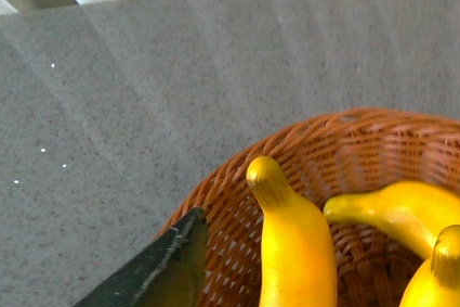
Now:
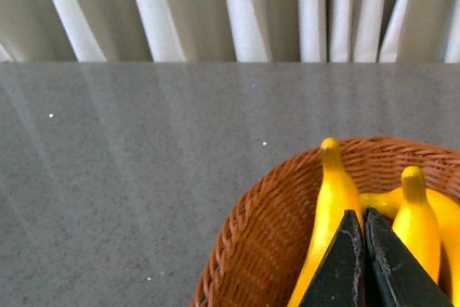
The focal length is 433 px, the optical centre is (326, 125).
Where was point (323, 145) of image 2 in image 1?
[246, 172]
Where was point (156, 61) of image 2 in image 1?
[79, 3]
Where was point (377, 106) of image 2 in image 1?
[362, 35]
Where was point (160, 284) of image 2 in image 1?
out of view
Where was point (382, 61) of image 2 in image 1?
out of view
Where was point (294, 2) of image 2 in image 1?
out of view
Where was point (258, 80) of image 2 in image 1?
[206, 15]
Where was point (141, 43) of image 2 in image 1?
out of view
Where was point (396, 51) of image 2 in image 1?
out of view
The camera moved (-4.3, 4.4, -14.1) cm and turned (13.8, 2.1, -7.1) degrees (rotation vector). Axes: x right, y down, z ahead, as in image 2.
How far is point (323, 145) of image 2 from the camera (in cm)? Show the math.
In image 1: (246, 172)
Lens distortion: small
With the camera's turn undone = (246, 172) rotated by (-13.8, -2.1, 7.1) degrees = (212, 271)
Parallax in y = 271 − 145 = 126 px
Pixels from centre = 271 − 125 = 146 px
Depth = (focal length × move down − pixels from centre × move ahead) ÷ parallax = (433 × 4.4 − 146 × (-14.1)) ÷ 126 = (1905.2 − (-2058.6)) ÷ 126 = 3963.8 ÷ 126 = 31.5 cm
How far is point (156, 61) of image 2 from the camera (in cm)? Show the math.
In image 1: (79, 3)
Lens distortion: small
With the camera's turn undone = (79, 3) rotated by (-13.8, -2.1, 7.1) degrees = (80, 79)
Parallax in x = 80 − 156 = -76 px
Pixels from centre = 80 − 326 = -246 px
Depth = (focal length × move right − pixels from centre × move ahead) ÷ parallax = (433 × (-4.3) − (-246) × (-14.1)) ÷ (-76) = (-1861.9 − 3468.6) ÷ (-76) = -5330.5 ÷ (-76) = 70.1 cm
